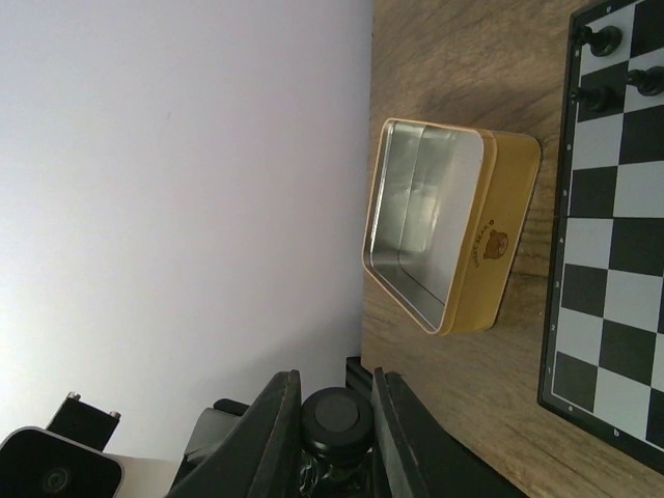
Give an estimate of the distance between the surface at (458,424) and the tin near (446,239). Use centimeters. Leave out the unit. -> 19.7
The surface at (414,300) to the surface at (584,475), how far in centimeters? Leave out the unit. -> 20.4
Tell me the distance from the viewpoint to the surface at (455,62). Use centimeters. Leave out the unit. -> 42.7
Give the 3D distance separating the surface at (455,62) and the surface at (85,471). Use centimeters. Leave out the unit. -> 45.5
